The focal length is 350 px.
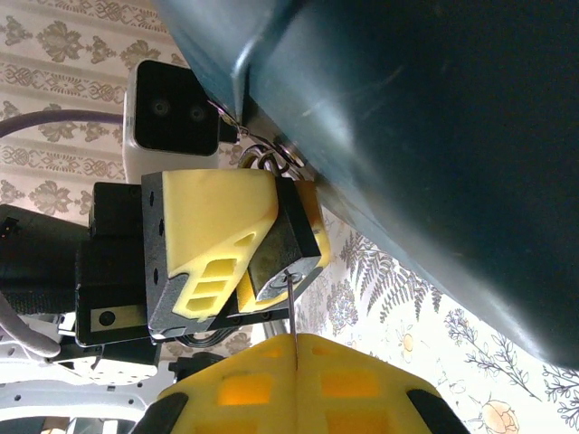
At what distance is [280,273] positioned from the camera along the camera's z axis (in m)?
0.104

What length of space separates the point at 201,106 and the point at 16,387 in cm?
35.9

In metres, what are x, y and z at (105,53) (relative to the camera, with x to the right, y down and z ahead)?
(-0.341, -0.297, 0.638)

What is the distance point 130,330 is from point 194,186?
7.9cm

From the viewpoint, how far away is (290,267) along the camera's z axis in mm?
101

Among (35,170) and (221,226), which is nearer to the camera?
(221,226)

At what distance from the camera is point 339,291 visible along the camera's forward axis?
33.6cm

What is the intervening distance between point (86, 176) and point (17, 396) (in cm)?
42.9

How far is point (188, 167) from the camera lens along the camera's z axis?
18.1cm

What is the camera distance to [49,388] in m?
0.355

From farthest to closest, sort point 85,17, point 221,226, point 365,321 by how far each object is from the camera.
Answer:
point 85,17
point 365,321
point 221,226

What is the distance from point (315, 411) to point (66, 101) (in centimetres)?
75.7

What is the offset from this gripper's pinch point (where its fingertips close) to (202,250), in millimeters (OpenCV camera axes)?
(-27, -26, 8)

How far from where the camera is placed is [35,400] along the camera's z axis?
0.352 meters

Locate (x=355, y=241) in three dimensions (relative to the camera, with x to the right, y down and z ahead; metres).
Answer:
(0.057, 0.022, 0.317)

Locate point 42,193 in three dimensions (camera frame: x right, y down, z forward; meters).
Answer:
(-0.475, -0.043, 0.663)

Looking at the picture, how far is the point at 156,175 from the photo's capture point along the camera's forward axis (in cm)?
11.7

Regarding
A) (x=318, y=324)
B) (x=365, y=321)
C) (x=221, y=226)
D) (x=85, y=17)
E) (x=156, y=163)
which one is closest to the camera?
(x=221, y=226)

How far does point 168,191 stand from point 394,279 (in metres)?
0.182

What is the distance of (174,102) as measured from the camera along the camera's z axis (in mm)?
170

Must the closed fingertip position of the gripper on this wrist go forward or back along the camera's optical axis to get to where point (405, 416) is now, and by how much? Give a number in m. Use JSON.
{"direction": "back", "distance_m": 0.037}

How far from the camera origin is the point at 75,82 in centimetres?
63.7

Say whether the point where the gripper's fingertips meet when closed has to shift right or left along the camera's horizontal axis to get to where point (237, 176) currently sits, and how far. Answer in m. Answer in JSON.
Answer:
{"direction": "left", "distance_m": 0.017}

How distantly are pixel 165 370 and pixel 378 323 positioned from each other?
29.6cm

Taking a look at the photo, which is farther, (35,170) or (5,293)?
(35,170)

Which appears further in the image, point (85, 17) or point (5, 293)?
point (85, 17)

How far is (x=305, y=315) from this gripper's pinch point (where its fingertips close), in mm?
350
